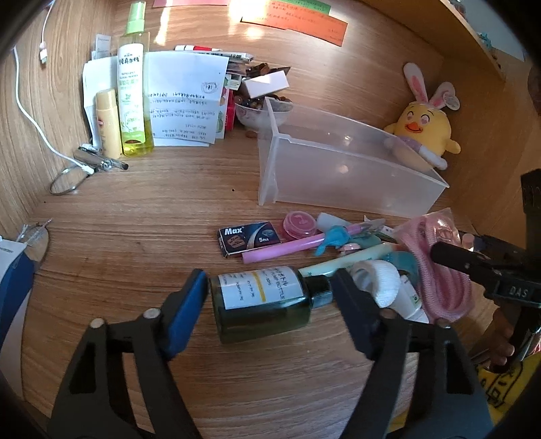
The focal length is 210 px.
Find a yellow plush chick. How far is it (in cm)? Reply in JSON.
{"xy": [422, 131], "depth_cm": 34.0}
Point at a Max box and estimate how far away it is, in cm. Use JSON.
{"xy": [248, 238], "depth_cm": 17.2}
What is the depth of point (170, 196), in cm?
19.3
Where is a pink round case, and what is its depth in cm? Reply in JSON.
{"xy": [299, 224], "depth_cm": 18.4}
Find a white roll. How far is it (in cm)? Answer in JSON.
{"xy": [379, 283], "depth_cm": 12.4}
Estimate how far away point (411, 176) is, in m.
0.196
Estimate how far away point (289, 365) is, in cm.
10.7
